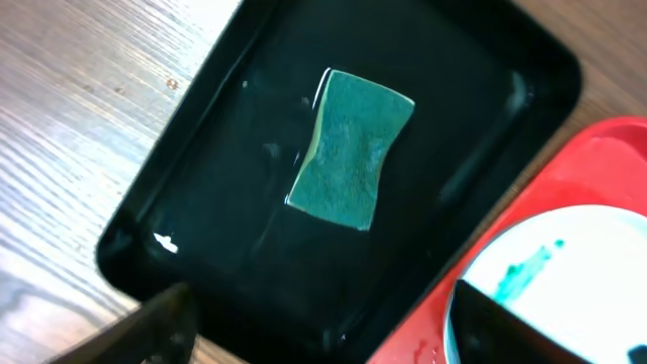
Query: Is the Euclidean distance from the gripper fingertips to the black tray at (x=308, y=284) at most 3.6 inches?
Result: No
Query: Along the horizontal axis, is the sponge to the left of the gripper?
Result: No
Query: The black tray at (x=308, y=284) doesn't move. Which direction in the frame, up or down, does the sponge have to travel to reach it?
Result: Down
